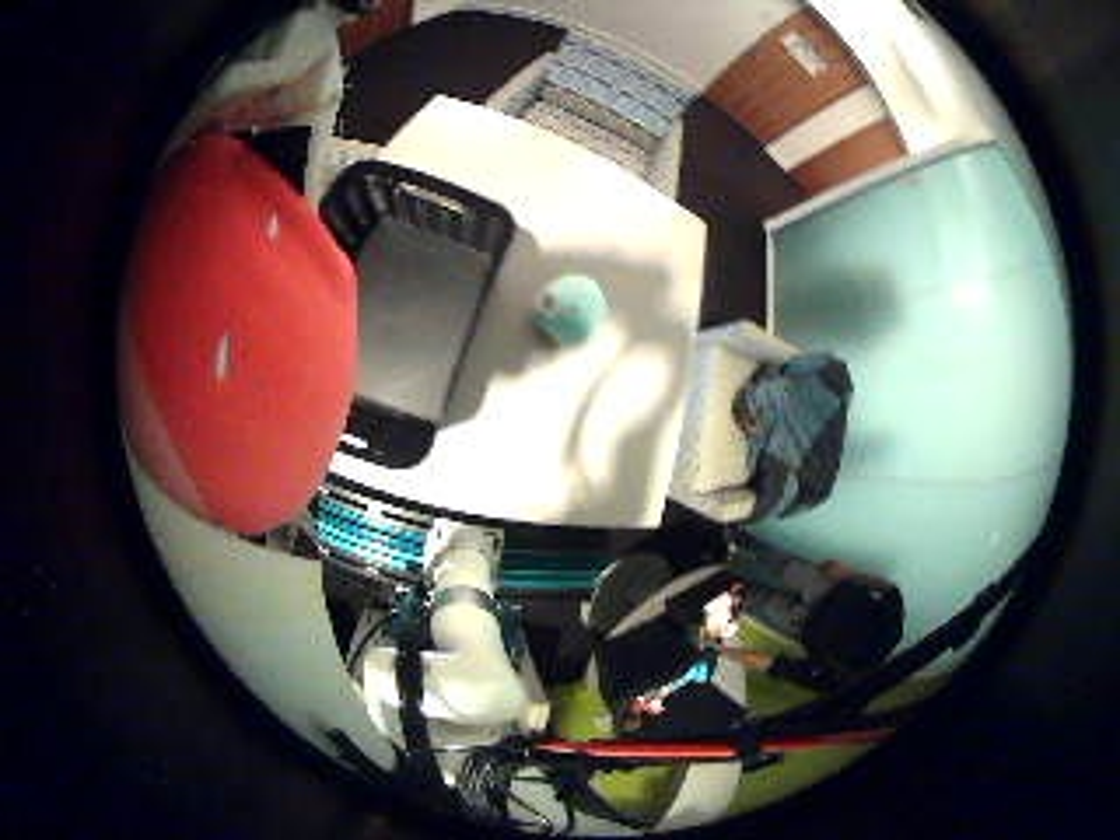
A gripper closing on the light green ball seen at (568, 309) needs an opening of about 10.2 cm.
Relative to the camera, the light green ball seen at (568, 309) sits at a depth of 38.5 cm.
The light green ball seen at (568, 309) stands 9.9 cm high.
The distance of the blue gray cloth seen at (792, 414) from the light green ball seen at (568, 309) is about 128.9 cm.
